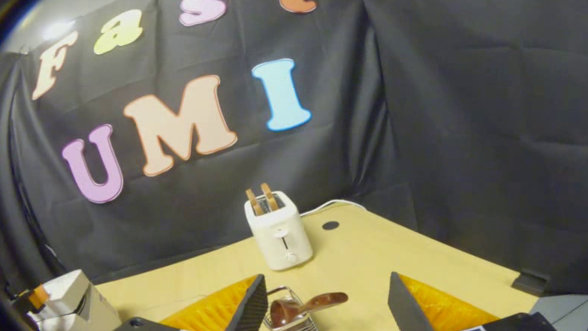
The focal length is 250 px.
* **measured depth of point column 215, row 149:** 82.5 cm
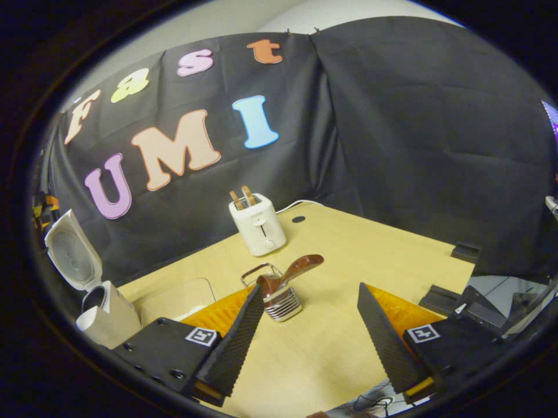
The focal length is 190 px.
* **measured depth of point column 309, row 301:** 34.6 cm
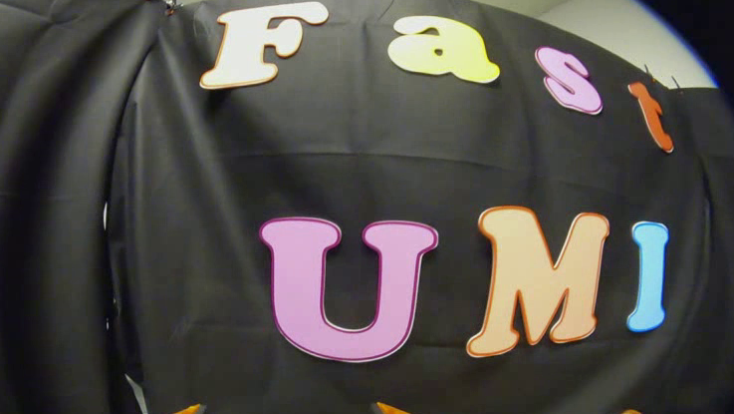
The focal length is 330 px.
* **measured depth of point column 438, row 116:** 53.2 cm
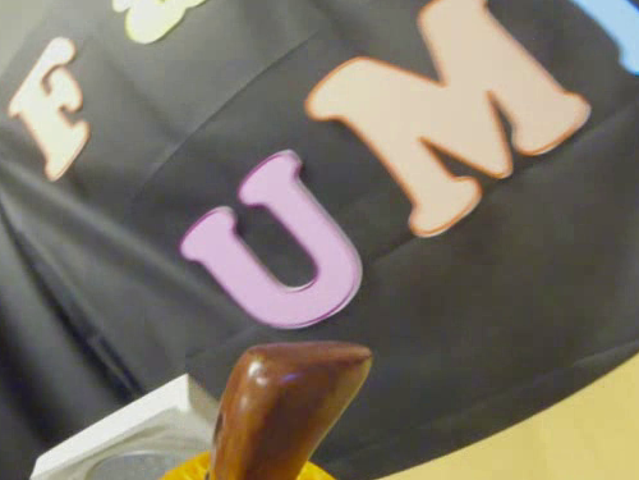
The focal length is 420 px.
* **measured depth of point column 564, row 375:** 54.3 cm
